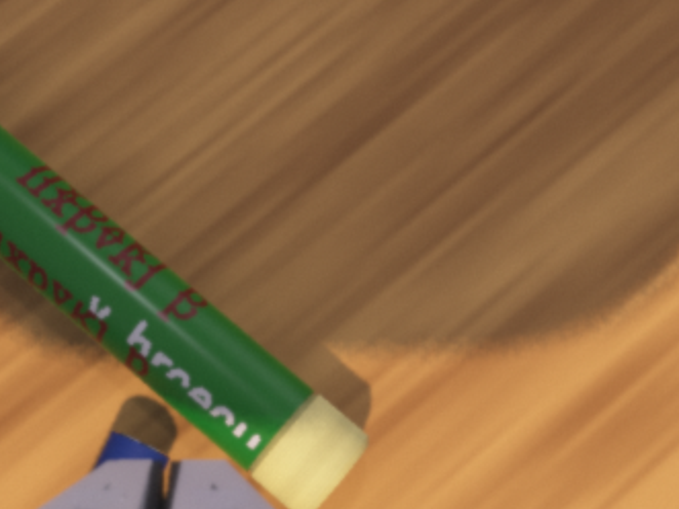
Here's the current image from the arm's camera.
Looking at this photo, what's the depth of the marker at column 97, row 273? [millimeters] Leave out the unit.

172

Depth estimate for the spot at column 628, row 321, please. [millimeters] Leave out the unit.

195

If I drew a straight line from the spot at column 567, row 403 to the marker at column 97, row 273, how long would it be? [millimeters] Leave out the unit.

81

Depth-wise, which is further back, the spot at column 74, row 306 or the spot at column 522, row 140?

spot at column 522, row 140

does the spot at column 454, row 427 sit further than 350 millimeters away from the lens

No.

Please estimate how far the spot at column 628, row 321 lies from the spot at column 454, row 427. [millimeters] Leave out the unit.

35

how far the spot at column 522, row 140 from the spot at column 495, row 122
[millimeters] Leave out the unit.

6

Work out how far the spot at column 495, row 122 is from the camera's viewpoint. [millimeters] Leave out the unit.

201

